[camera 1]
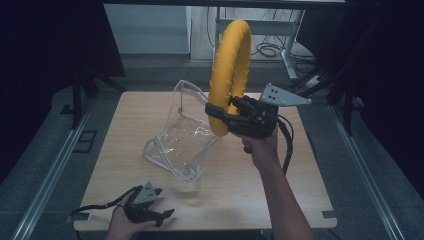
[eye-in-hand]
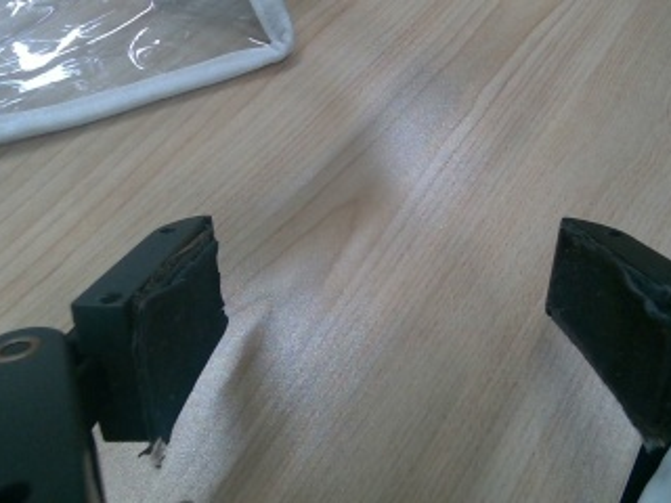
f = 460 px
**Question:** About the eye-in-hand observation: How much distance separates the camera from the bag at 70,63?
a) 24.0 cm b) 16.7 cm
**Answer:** b) 16.7 cm

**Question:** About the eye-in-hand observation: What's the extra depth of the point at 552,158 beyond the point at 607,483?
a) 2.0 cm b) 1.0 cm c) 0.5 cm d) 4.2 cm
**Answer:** d) 4.2 cm

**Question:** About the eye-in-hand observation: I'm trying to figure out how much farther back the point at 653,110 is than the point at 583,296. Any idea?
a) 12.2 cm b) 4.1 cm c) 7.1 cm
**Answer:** c) 7.1 cm

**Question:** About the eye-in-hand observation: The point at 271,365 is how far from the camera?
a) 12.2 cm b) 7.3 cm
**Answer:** a) 12.2 cm

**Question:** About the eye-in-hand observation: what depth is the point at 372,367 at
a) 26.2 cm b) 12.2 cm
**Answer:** b) 12.2 cm

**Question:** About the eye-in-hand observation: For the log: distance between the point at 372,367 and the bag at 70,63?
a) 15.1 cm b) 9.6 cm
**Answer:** a) 15.1 cm

